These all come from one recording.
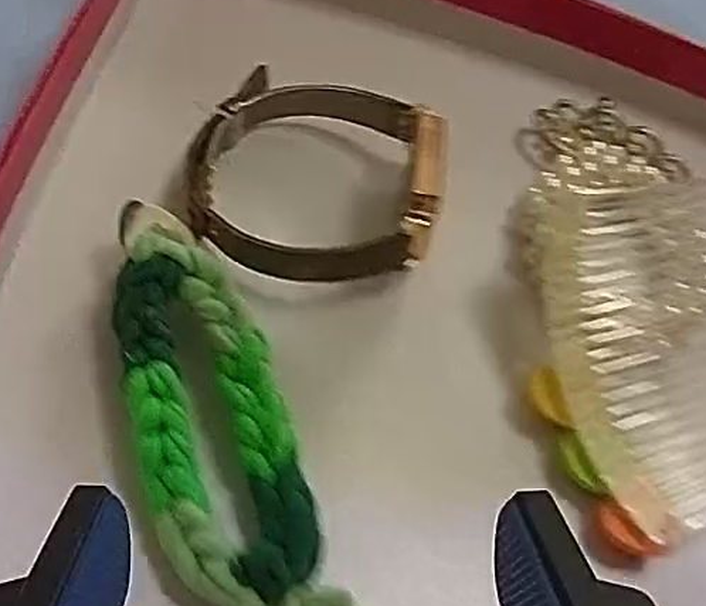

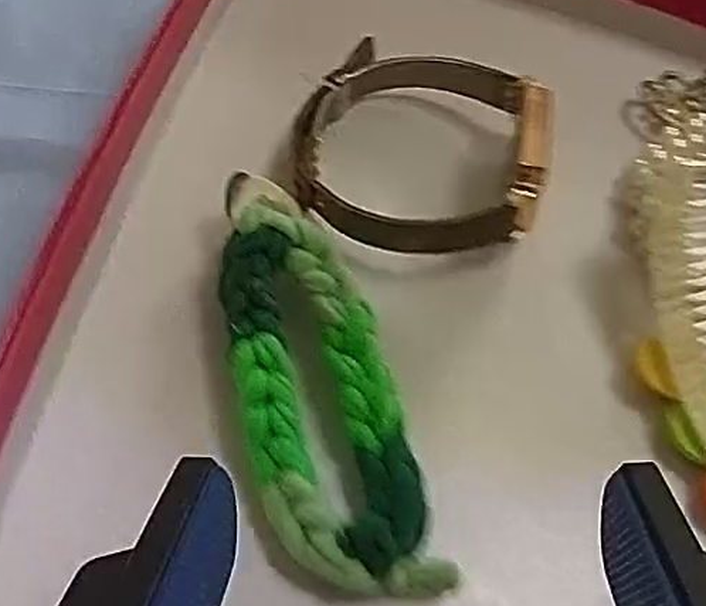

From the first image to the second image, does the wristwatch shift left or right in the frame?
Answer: right
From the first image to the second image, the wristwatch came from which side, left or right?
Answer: left
